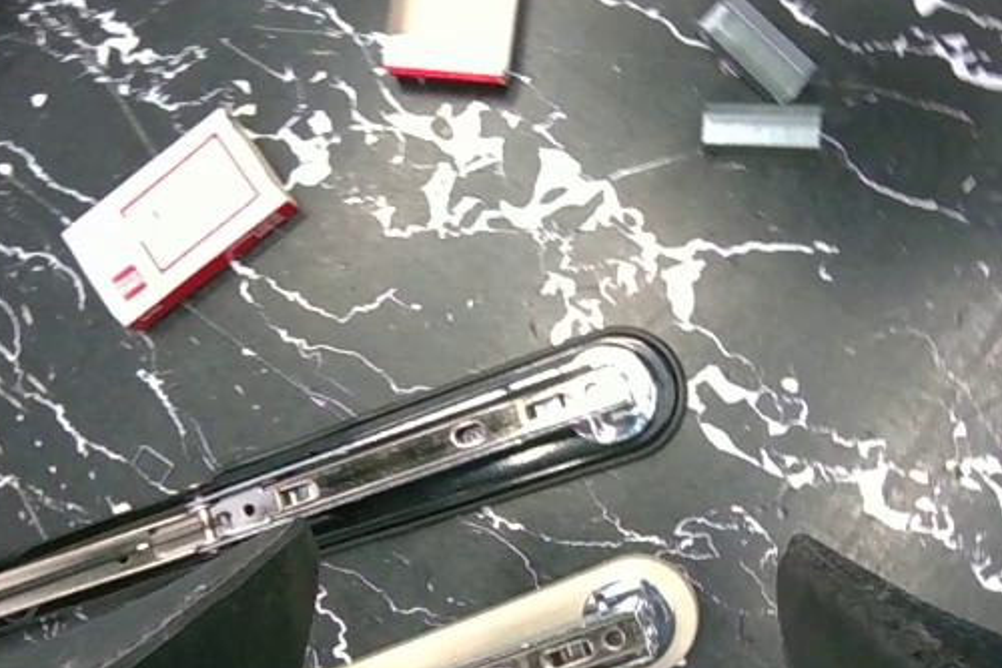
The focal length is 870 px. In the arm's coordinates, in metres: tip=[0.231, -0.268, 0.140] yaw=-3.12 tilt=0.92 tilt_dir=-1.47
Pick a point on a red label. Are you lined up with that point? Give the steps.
Red label: at (129, 281)
Where the gripper would land, going straight down: (589, 509)
Offset right in the image ~ -0.149 m
Offset up in the image ~ 0.074 m
Image right, in the arm's axes = (cos(yaw), sin(yaw)) = (cos(-3.12), sin(-3.12)) = (-1.000, -0.022)
Image up, in the arm's axes = (-sin(yaw), cos(yaw)) = (0.022, -1.000)
Move = offset right * image right + offset up * image up = -0.149 * (-1.000, -0.022) + 0.074 * (0.022, -1.000) = (0.151, -0.071) m
Target = tip + move = (0.231, -0.268) + (0.151, -0.071) = (0.382, -0.339) m
Length of the move = sqrt(0.151**2 + (-0.071)**2) = 0.167 m
Lined up (within 0.02 m)? 0.167 >= 0.02, so no
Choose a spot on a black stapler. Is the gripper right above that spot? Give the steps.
Black stapler: at (381, 462)
Where the gripper would land, going straight down: (589, 509)
Offset right in the image ~ -0.058 m
Offset up in the image ~ 0.015 m
Image right, in the arm's axes = (cos(yaw), sin(yaw)) = (cos(-3.12), sin(-3.12)) = (-1.000, -0.022)
Image up, in the arm's axes = (-sin(yaw), cos(yaw)) = (0.022, -1.000)
Move = offset right * image right + offset up * image up = -0.058 * (-1.000, -0.022) + 0.015 * (0.022, -1.000) = (0.058, -0.014) m
Target = tip + move = (0.231, -0.268) + (0.058, -0.014) = (0.289, -0.282) m
Length of the move = sqrt(0.058**2 + (-0.014)**2) = 0.060 m
Lined up (within 0.02 m)? 0.060 >= 0.02, so no
